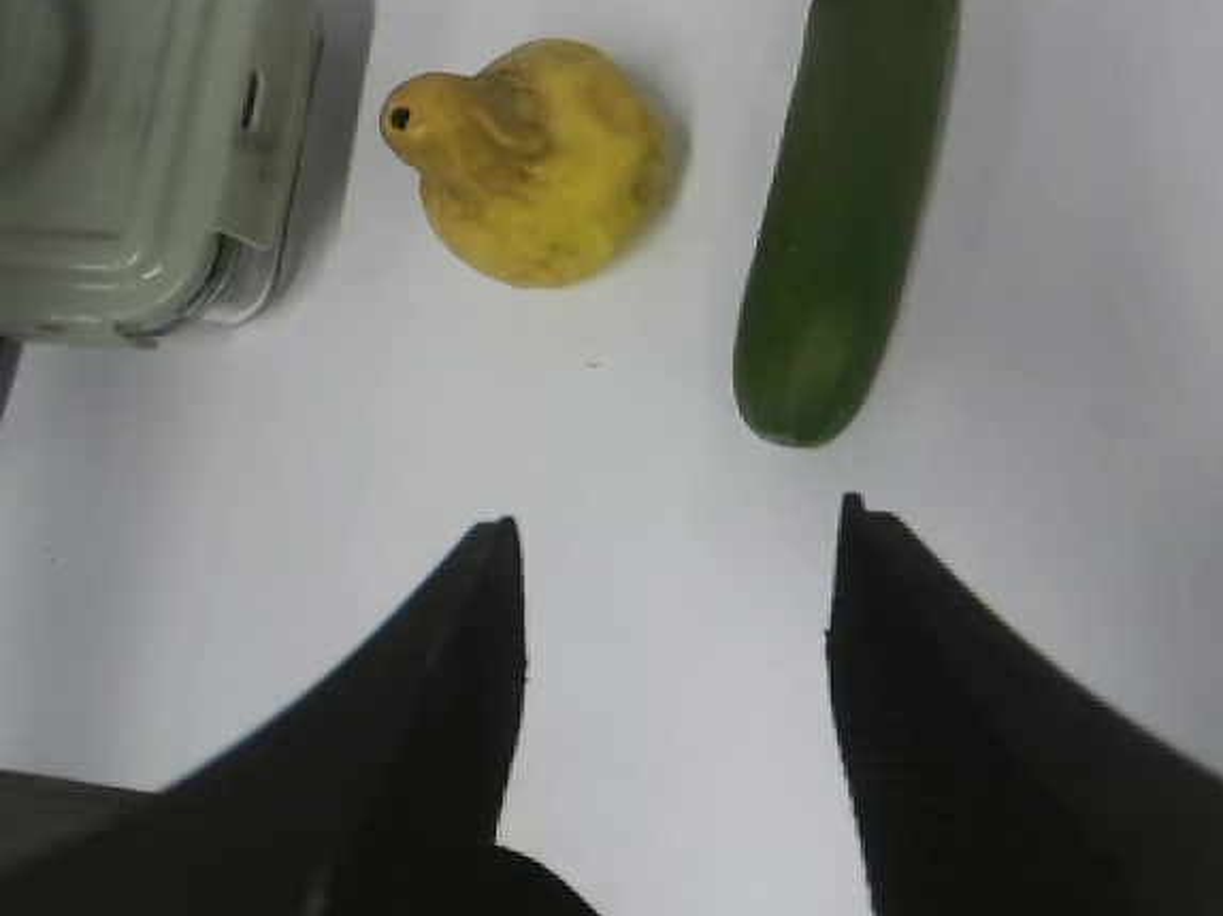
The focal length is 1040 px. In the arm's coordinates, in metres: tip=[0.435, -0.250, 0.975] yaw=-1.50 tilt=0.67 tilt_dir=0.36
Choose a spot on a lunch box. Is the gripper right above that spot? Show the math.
Lunch box: at (139, 118)
Where the gripper would land: (813, 587)
Gap right in the picture ≈ -0.191 m
Gap up in the picture ≈ 0.141 m
Picture right, in the arm's axes = (cos(yaw), sin(yaw)) = (cos(-1.50), sin(-1.50)) = (0.071, -0.997)
Picture up, in the arm's axes = (-sin(yaw), cos(yaw)) = (0.997, 0.071)
Move = gap right * picture right + gap up * picture up = -0.191 * (0.071, -0.997) + 0.141 * (0.997, 0.071) = (0.127, 0.200) m
Target = tip + move = (0.435, -0.250) + (0.127, 0.200) = (0.562, -0.050) m
Distance to move = sqrt(0.127^2 + 0.200^2) = 0.237 m
Lined up (within 0.02 m)? 0.237 >= 0.02, so no
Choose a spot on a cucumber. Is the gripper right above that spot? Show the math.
Cucumber: at (846, 158)
Where the gripper would land: (813, 587)
Gap right in the picture ≈ 0.017 m
Gap up in the picture ≈ 0.115 m
Picture right, in the arm's axes = (cos(yaw), sin(yaw)) = (cos(-1.50), sin(-1.50)) = (0.071, -0.997)
Picture up, in the arm's axes = (-sin(yaw), cos(yaw)) = (0.997, 0.071)
Move = gap right * picture right + gap up * picture up = 0.017 * (0.071, -0.997) + 0.115 * (0.997, 0.071) = (0.116, -0.009) m
Target = tip + move = (0.435, -0.250) + (0.116, -0.009) = (0.551, -0.259) m
Distance to move = sqrt(0.116^2 + (-0.009)^2) = 0.116 m
Lined up (within 0.02 m)? 0.116 >= 0.02, so no
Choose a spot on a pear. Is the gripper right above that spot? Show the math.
Pear: at (544, 158)
Where the gripper would land: (813, 587)
Gap right in the picture ≈ -0.063 m
Gap up in the picture ≈ 0.115 m
Picture right, in the arm's axes = (cos(yaw), sin(yaw)) = (cos(-1.50), sin(-1.50)) = (0.071, -0.997)
Picture up, in the arm's axes = (-sin(yaw), cos(yaw)) = (0.997, 0.071)
Move = gap right * picture right + gap up * picture up = -0.063 * (0.071, -0.997) + 0.115 * (0.997, 0.071) = (0.110, 0.071) m
Target = tip + move = (0.435, -0.250) + (0.110, 0.071) = (0.545, -0.179) m
Distance to move = sqrt(0.110^2 + 0.071^2) = 0.131 m
Lined up (within 0.02 m)? 0.131 >= 0.02, so no
